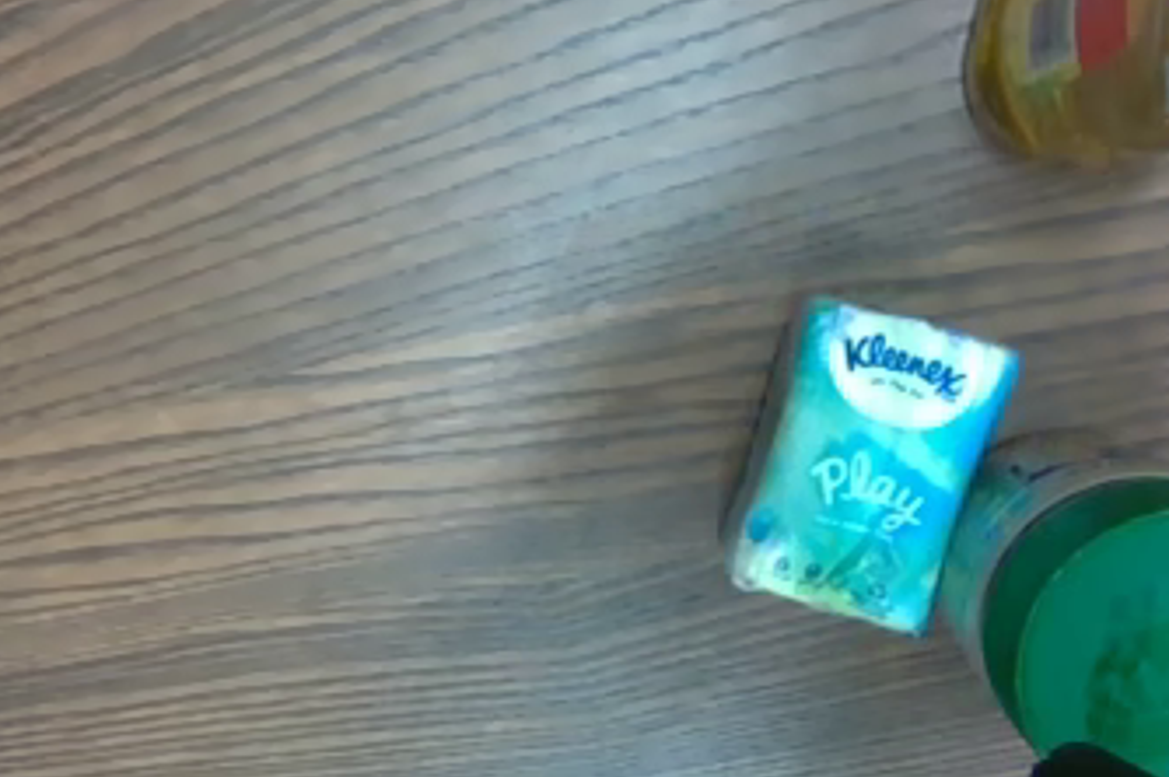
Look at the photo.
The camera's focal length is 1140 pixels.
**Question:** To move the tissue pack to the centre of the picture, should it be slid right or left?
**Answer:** left

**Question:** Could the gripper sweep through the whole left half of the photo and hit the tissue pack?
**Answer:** no

